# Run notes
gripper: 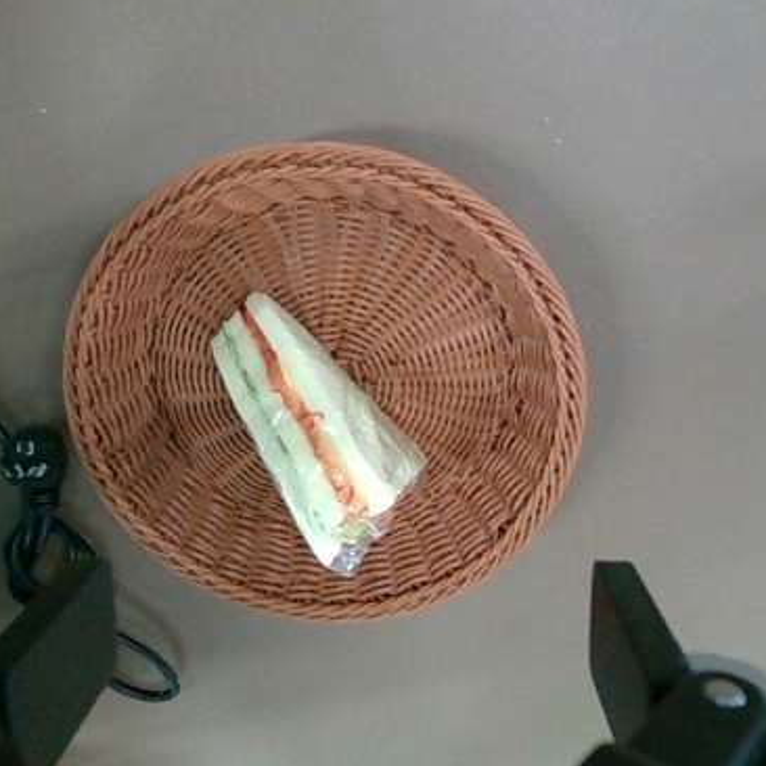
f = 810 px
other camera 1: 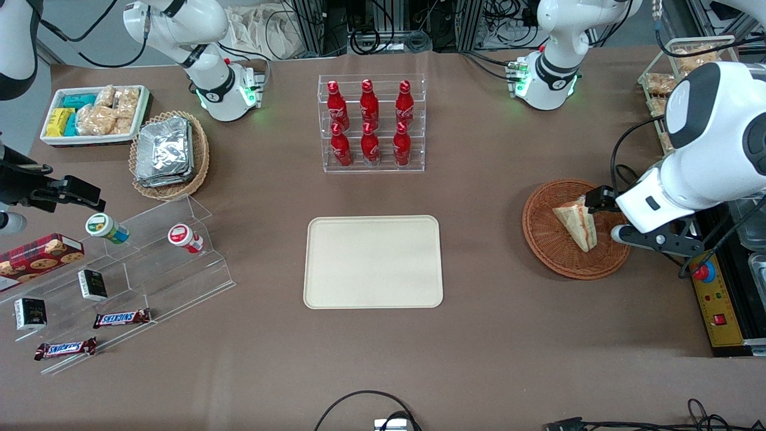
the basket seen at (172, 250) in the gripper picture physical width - 11.4 inches
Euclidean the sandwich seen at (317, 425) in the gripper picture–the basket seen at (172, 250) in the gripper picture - 5.1 inches
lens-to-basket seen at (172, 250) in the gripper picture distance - 17.8 inches
